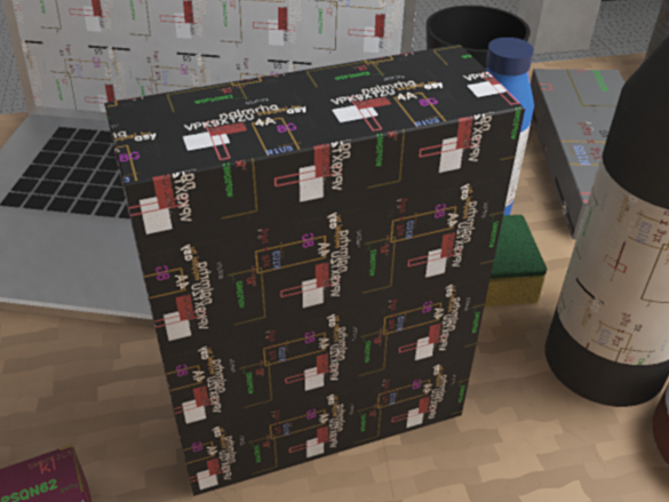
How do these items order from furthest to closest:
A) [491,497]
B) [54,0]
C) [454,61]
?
[54,0] > [491,497] > [454,61]

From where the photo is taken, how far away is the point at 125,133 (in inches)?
11.40

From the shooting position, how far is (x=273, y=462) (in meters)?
0.412

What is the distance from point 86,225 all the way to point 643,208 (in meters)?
0.386

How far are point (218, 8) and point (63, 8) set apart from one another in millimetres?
131

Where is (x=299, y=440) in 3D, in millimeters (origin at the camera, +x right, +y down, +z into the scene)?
(-19, 103, 407)

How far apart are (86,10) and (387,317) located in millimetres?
404

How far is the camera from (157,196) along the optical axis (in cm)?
27.3

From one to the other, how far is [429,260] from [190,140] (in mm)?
125

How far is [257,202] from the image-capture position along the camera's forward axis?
0.291 meters

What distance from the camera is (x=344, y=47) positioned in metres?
0.596

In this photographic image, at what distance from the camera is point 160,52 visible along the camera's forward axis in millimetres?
620

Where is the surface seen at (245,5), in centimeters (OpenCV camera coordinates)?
(-7.0, -19.2, 58.8)

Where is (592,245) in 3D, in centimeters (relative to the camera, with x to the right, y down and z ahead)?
(13.9, -0.3, 40.3)

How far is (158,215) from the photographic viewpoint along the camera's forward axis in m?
0.279

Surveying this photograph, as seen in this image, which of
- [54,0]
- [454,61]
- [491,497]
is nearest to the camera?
[454,61]

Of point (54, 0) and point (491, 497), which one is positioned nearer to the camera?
point (491, 497)

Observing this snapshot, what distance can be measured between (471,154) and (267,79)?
9.3 cm

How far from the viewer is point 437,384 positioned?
417 mm

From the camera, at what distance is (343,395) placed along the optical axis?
1.290 feet

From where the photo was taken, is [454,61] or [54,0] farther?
[54,0]

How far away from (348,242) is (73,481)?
0.611 feet
